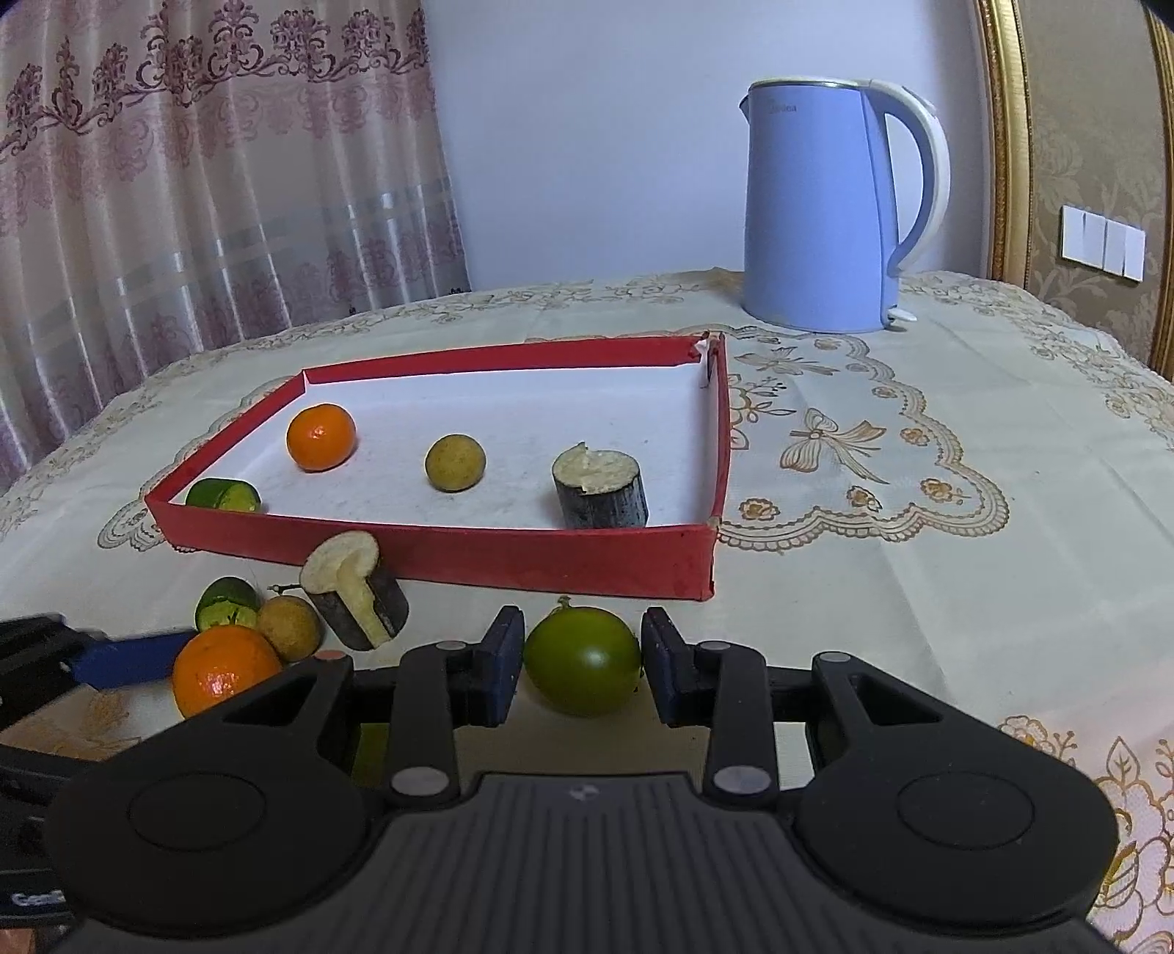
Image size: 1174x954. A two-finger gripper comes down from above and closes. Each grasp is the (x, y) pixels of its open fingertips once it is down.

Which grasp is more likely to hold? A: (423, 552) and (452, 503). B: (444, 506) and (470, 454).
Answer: B

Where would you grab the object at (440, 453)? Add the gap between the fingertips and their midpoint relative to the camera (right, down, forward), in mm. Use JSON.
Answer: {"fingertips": [[413, 481], [499, 485]], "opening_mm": 50, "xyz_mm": [-64, -3, 275]}

